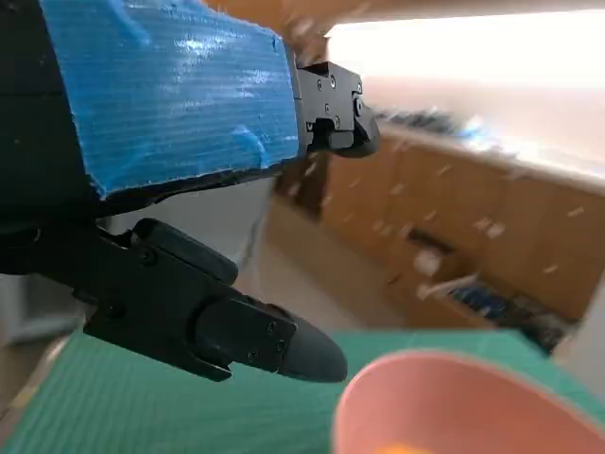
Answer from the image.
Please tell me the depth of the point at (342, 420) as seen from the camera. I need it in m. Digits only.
0.23
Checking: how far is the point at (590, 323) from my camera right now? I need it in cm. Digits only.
83
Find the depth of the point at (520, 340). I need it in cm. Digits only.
52
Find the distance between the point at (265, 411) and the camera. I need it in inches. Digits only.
13
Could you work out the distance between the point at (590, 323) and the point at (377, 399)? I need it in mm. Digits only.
818
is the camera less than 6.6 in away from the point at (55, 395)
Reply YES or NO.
NO.
